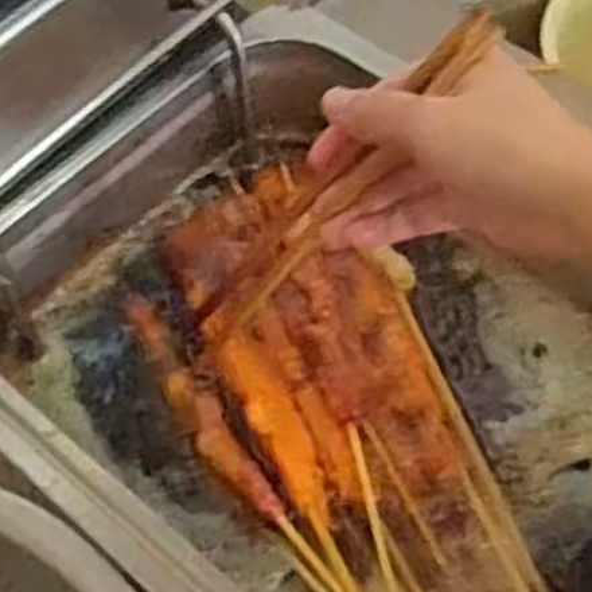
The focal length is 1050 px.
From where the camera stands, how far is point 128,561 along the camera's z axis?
39.6 centimetres

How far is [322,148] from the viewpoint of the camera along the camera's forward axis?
0.453 metres

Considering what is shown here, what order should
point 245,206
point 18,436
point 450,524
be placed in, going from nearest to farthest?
point 18,436 < point 450,524 < point 245,206

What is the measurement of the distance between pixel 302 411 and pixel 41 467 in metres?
0.135

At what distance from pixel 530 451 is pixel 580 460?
2.2cm

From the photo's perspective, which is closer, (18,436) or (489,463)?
(18,436)

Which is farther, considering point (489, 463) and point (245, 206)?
point (245, 206)

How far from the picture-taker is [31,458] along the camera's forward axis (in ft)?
1.353

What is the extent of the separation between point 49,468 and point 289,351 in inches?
5.89

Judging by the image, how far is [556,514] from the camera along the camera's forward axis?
480 millimetres

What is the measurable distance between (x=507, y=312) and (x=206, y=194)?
17.0 centimetres

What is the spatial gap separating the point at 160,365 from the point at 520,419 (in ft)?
0.567

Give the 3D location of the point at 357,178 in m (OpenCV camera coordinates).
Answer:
(0.025, -0.049, 0.445)

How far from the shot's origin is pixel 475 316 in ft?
1.744

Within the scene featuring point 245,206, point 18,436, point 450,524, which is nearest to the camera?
point 18,436

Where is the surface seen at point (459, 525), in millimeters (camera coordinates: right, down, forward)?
(72, 101, 471)

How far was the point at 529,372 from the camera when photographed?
0.516m

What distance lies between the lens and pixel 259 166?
0.588 metres

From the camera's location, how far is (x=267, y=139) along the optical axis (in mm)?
591

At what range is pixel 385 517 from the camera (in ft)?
1.561

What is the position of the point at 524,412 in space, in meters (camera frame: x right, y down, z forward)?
(0.106, 0.055, 0.503)

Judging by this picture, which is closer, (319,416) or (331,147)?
(331,147)

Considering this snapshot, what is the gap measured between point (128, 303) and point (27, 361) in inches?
2.43
